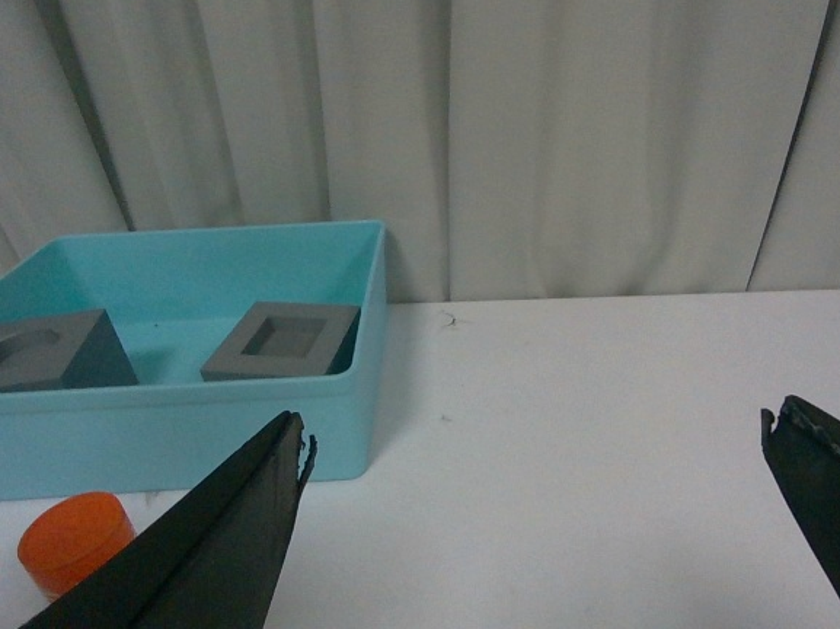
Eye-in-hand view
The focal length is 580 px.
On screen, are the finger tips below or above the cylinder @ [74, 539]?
Above
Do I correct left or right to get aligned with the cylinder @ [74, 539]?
Left
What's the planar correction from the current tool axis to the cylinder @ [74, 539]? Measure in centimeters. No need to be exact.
Left 21 cm, then down 19 cm
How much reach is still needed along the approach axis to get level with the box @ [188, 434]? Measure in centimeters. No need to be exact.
Approximately 20 cm
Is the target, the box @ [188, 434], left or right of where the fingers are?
Left
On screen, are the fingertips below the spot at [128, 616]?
No
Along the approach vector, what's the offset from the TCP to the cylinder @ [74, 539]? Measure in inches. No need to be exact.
Approximately 4 in
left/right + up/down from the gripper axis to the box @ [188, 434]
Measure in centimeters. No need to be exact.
Left 19 cm, then down 20 cm
